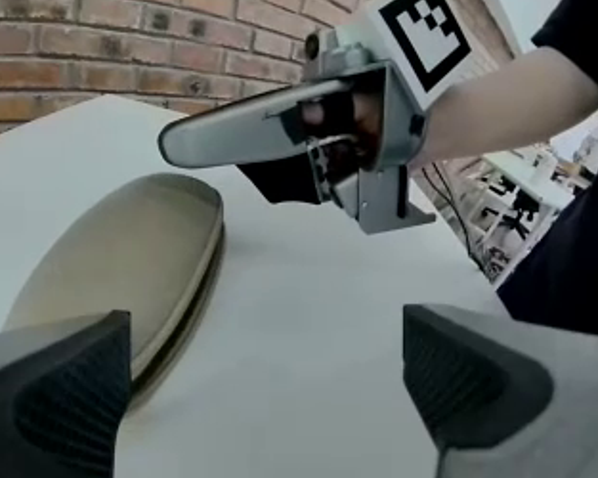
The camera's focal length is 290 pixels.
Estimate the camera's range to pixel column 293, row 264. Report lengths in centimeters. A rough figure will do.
24 centimeters, roughly.
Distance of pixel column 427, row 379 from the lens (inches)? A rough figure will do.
It's about 4 inches away.
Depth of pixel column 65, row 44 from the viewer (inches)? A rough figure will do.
Maybe 12 inches.
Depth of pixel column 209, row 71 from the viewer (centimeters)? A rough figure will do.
I'd say 52 centimeters.
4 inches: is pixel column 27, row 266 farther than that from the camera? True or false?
true
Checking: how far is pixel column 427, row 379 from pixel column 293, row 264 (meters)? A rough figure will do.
~0.15 meters
